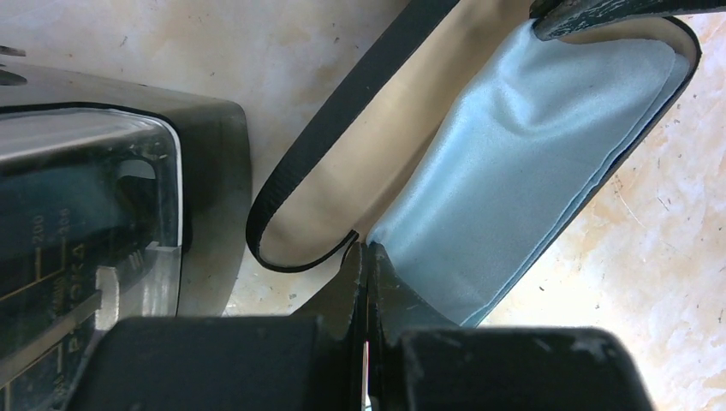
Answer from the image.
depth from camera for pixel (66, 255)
approx. 0.064 m
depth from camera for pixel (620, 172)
approx. 0.188 m
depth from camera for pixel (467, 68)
approx. 0.155 m
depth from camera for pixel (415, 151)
approx. 0.159 m
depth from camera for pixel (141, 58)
approx. 0.133 m
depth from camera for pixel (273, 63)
approx. 0.143 m
